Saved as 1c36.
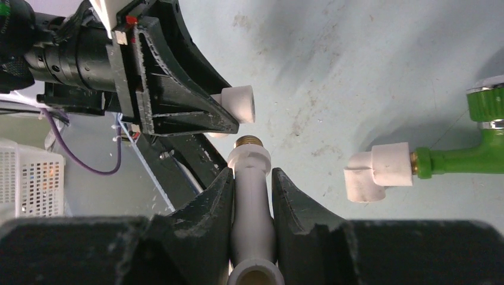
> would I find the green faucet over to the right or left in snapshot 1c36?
right
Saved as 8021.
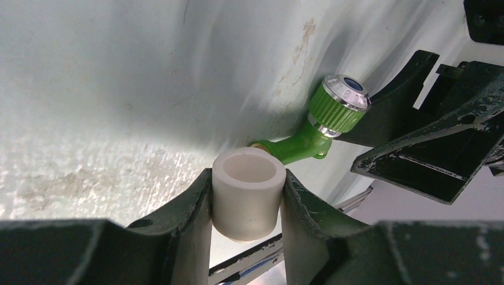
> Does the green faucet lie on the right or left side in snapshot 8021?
right
